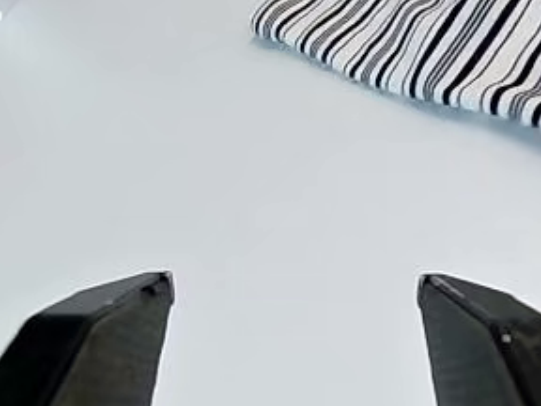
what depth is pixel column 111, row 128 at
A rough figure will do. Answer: Approximately 0.34 m.
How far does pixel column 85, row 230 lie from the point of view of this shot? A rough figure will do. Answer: Somewhere near 0.30 m.
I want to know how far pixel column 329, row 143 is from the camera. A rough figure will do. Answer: Depth: 0.24 m.
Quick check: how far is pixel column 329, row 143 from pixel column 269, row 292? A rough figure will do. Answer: 0.07 m or so.
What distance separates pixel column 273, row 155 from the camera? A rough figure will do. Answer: Around 0.26 m.
